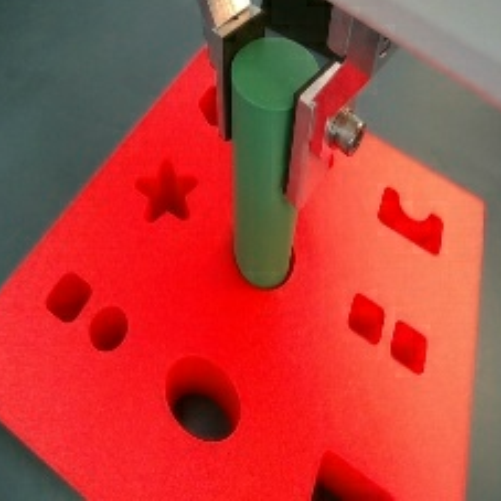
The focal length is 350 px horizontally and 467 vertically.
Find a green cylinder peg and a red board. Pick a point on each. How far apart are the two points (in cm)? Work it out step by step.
Green cylinder peg: at (268, 73), depth ≈ 12.4 cm
Red board: at (352, 378), depth ≈ 17.0 cm
Difference across the image ≈ 10.8 cm
Depth difference = 17.0 - 12.4 = 4.6 cm
Total distance = √(difference across the image² + depth difference²) = √(10.8² + 4.6²) = 11.7 cm
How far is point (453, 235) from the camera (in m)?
0.22
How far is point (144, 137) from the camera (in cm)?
22.4
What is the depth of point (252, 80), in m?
0.12
